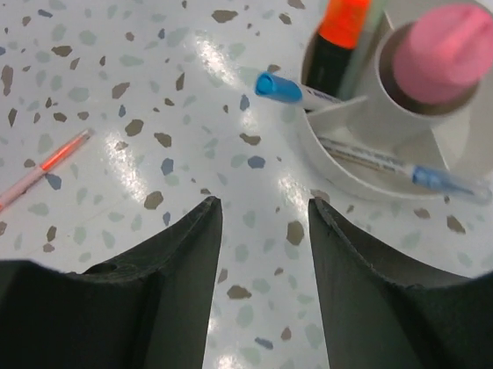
The left/right displacement of the pen near (18, 189) relative to the tool tip is 9 in left.
The distance from the fingertips to the blue cap is 2 in.
Moving straight along its axis, the tool tip reaches the level of the pen near (18, 189) after 4 in.
